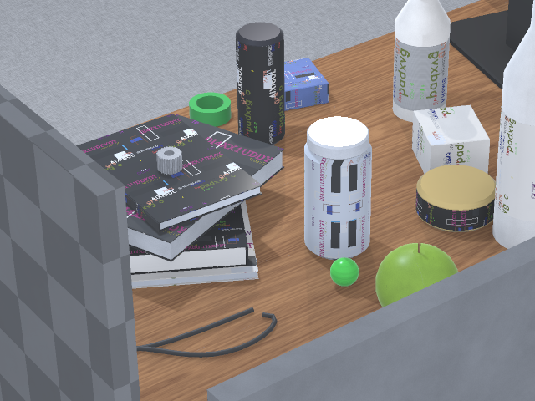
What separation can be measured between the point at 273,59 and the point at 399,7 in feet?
6.17

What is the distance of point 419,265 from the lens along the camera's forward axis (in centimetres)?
153.4

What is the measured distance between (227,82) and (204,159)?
1.66 meters

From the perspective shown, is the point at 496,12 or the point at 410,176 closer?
the point at 410,176

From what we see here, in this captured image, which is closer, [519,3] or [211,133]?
[211,133]

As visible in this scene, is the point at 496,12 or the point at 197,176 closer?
the point at 197,176

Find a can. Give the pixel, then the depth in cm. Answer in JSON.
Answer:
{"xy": [261, 82], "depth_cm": 180.6}

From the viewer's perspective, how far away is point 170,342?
1554mm

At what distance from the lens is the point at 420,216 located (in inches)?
67.78

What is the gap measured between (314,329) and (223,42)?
2.00 m

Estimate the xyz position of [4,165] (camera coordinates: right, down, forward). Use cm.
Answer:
(-18.1, -2.4, 113.4)

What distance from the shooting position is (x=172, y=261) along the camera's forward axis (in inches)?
64.31

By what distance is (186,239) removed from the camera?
5.336ft

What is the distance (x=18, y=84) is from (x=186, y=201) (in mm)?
1793

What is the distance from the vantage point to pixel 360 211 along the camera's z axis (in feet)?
5.37

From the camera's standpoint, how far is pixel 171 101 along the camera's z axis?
3.30 metres

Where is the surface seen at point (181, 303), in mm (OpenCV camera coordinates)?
(-84, 101, 1609)

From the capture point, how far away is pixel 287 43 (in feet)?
11.48

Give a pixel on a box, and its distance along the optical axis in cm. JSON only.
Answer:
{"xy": [450, 138], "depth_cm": 176.8}
